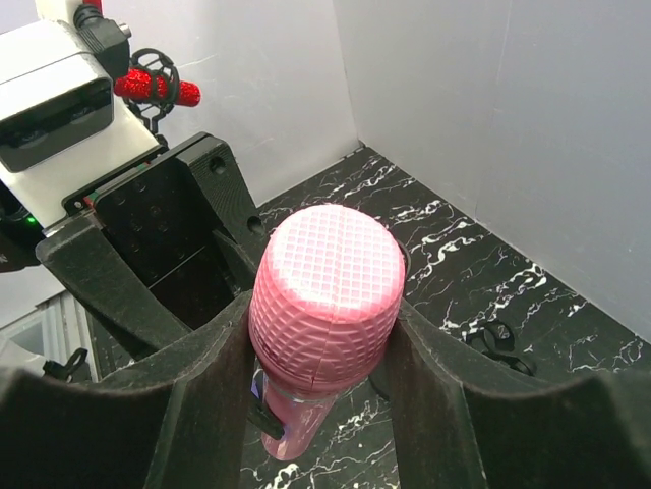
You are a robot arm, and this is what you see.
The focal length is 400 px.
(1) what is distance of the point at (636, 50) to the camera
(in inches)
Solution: 16.0 in
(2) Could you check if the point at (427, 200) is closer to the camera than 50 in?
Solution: yes
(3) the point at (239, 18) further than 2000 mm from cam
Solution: no
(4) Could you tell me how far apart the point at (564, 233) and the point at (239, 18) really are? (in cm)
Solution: 67.0 cm
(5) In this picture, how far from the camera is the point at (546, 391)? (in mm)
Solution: 41 mm
